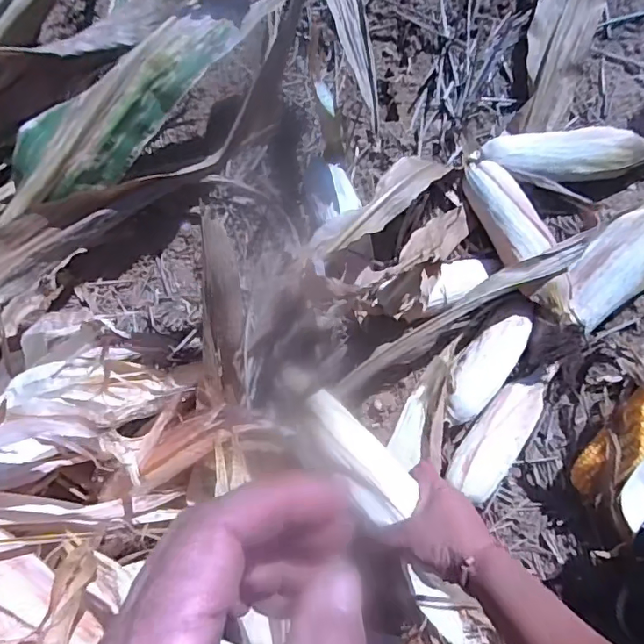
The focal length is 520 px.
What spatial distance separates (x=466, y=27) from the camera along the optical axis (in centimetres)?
69.2

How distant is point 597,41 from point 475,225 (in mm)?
336

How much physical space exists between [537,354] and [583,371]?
71mm

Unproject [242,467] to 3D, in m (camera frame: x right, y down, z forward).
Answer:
(-0.062, 0.114, 0.408)

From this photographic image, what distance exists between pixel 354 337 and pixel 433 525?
246 millimetres

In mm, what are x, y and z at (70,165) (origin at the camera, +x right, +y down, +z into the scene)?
(-236, -147, 488)

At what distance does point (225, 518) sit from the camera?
0.13m

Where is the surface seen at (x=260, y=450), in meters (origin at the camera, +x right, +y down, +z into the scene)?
(-0.049, 0.102, 0.415)

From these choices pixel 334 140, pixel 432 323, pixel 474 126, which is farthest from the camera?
pixel 474 126

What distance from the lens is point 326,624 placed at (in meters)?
0.13

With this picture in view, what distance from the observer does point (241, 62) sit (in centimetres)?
65.8

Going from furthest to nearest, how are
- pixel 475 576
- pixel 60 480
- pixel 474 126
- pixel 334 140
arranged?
pixel 474 126 → pixel 334 140 → pixel 60 480 → pixel 475 576

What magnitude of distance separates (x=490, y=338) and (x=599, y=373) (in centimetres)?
15.3

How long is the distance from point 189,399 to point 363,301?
0.22 m

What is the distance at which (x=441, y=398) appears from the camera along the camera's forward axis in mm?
580

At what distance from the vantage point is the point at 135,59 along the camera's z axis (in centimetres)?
47.4

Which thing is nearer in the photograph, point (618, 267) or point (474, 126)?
point (618, 267)

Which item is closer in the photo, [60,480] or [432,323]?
[60,480]

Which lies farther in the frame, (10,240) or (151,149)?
(151,149)

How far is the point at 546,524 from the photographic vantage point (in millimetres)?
619

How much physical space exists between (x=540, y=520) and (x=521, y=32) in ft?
2.11

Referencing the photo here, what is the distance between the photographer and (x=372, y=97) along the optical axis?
1.774 ft

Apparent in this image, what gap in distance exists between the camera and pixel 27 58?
0.49 metres
